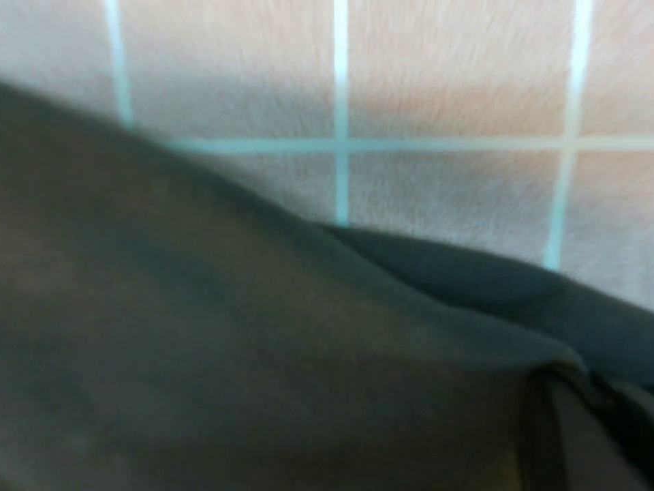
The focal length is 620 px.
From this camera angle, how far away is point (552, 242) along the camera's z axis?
125mm

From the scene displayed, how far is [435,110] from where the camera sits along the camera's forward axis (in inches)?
4.74

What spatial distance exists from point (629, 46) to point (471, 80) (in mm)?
28

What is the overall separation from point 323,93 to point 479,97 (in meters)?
0.03

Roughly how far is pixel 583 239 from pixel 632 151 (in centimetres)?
1.9

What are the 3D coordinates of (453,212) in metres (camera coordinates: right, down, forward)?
(0.026, -0.007, 0.126)

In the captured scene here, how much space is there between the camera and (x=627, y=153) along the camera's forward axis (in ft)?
0.39

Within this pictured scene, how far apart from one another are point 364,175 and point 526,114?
33 mm

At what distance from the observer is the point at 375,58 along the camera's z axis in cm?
11.9

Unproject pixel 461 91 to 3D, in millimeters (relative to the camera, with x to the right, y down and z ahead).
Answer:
(26, -30, 119)

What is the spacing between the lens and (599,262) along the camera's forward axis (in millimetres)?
124

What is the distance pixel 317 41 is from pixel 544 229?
0.06m

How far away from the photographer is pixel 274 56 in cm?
12.2

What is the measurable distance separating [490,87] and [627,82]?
0.03 metres

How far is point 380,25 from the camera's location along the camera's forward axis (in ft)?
0.38

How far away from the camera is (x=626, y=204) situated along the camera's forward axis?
12.1 cm

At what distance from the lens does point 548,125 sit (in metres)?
0.12

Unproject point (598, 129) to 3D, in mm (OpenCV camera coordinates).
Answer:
(52, -22, 117)
